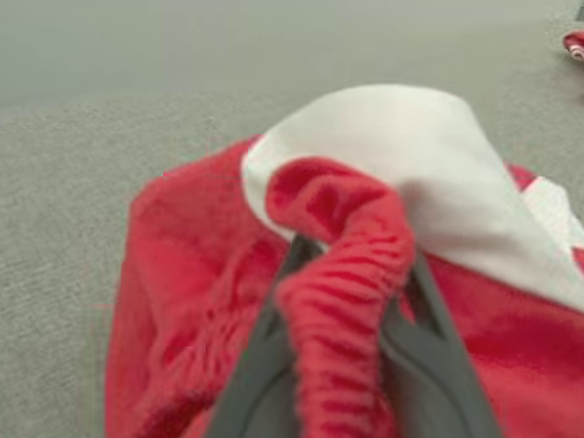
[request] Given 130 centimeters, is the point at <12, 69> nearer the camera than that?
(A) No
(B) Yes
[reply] B
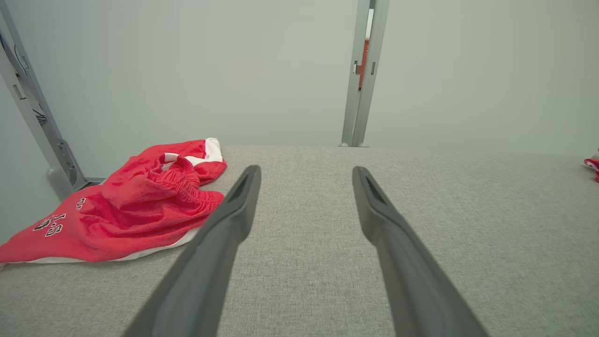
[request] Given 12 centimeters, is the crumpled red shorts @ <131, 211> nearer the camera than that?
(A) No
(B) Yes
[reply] A
